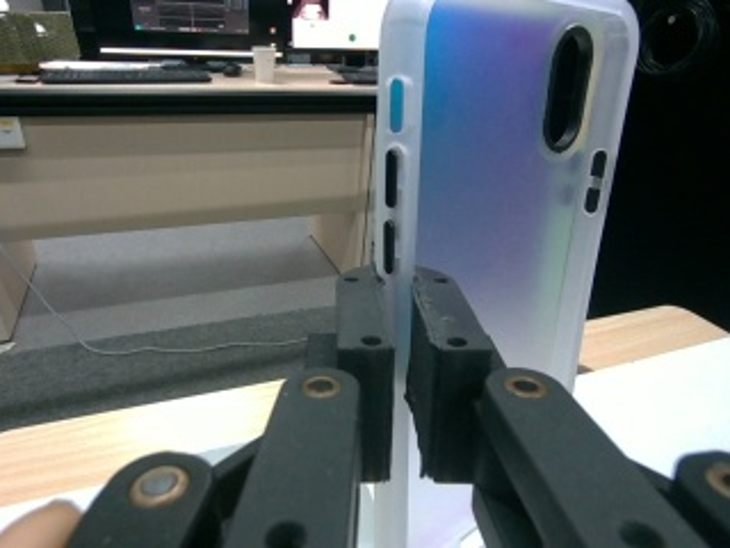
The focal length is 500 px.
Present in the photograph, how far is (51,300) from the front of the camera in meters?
1.721

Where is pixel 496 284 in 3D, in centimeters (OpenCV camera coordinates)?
(4.8, 0.4, 18.5)

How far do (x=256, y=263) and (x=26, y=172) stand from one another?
0.936 metres

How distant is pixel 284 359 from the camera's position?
1540mm

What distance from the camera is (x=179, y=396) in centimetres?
135.9

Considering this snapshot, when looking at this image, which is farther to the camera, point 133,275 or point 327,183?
point 133,275

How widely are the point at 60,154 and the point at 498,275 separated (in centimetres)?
146.7

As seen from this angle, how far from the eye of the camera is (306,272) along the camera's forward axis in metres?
2.054

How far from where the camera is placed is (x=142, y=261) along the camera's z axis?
2.022 m

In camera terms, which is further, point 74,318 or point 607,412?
point 74,318

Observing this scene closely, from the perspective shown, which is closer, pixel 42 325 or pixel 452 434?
pixel 452 434

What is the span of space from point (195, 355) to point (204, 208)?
461 mm

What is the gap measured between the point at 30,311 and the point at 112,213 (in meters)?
0.531

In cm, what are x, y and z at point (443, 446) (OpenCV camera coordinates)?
(1.3, 2.9, 8.2)

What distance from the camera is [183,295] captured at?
1.825 m

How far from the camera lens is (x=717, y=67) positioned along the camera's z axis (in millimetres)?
1108

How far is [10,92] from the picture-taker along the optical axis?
83.4cm

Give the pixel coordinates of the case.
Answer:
(507, 195)
